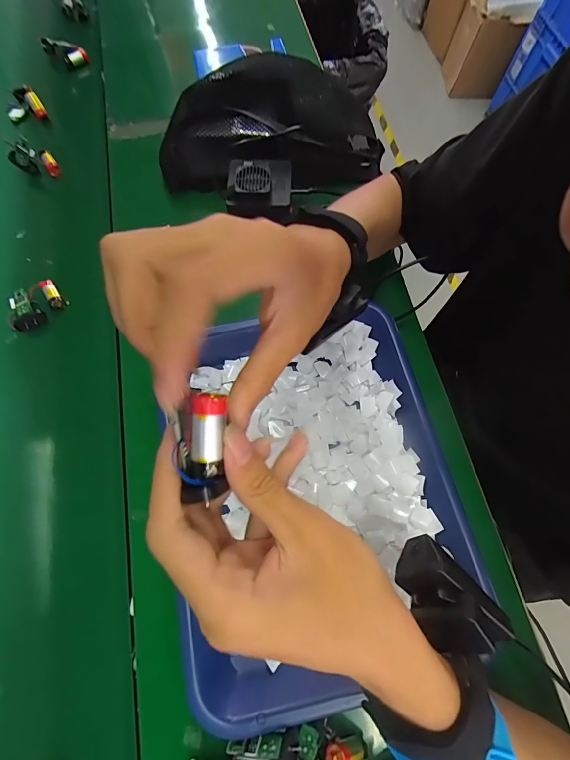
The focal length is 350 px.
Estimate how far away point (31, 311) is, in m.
0.399
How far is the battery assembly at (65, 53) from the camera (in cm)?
53.8
